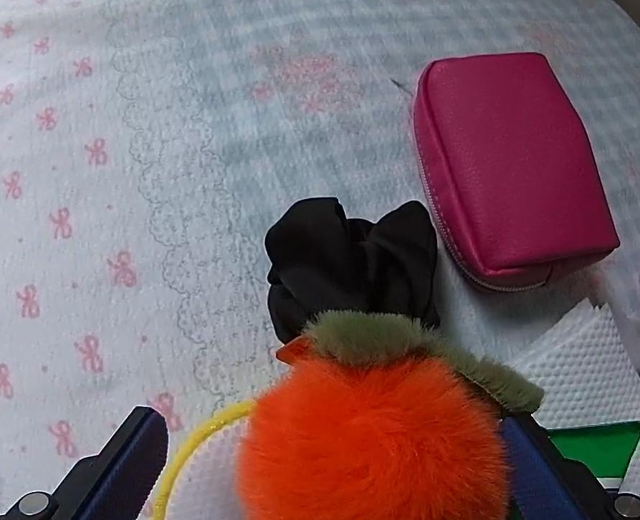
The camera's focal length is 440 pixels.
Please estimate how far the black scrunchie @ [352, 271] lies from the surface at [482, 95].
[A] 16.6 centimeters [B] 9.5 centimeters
B

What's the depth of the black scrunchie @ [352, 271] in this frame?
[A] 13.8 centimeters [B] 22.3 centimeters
A

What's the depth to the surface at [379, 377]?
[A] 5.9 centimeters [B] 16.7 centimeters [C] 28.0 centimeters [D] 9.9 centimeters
D

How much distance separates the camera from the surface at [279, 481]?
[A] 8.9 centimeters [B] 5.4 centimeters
A

